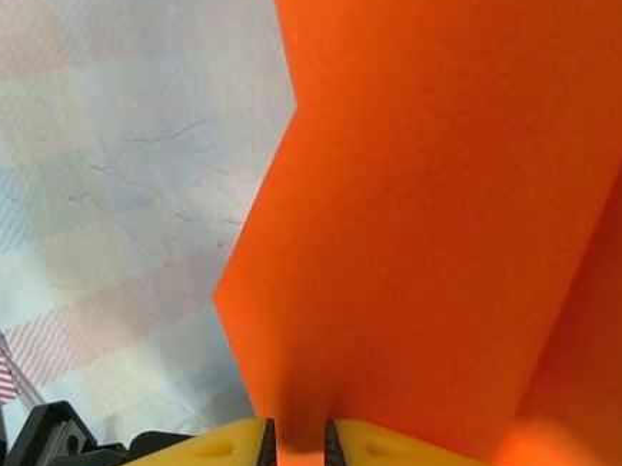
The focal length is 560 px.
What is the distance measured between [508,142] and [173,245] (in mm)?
119

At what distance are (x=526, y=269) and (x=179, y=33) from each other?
94mm

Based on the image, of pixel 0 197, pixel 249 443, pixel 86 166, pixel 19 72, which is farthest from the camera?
pixel 0 197

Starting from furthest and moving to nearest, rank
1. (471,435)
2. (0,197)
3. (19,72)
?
(0,197) → (19,72) → (471,435)

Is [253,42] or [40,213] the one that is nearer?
[253,42]

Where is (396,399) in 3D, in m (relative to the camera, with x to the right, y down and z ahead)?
(0.015, 0.030, 0.100)

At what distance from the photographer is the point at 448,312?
0.093 m

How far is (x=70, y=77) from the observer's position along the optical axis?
0.191 meters

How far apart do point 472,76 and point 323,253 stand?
0.118ft

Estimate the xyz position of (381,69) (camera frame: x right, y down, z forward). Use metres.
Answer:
(0.010, -0.023, 0.081)

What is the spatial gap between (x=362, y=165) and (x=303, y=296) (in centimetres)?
2.6

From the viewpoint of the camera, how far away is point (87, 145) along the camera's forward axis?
200mm

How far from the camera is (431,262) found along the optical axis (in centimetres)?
9.0

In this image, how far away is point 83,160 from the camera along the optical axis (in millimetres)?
209

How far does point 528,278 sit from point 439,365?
21mm

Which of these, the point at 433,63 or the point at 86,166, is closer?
the point at 433,63

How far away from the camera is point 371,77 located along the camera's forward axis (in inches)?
3.22

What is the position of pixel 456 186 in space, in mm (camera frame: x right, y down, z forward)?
(22, -7, 85)

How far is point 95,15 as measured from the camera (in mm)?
160

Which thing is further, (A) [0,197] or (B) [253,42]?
(A) [0,197]

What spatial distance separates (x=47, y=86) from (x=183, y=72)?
0.339 feet

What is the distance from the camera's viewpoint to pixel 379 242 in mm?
91

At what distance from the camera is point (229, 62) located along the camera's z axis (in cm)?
12.1
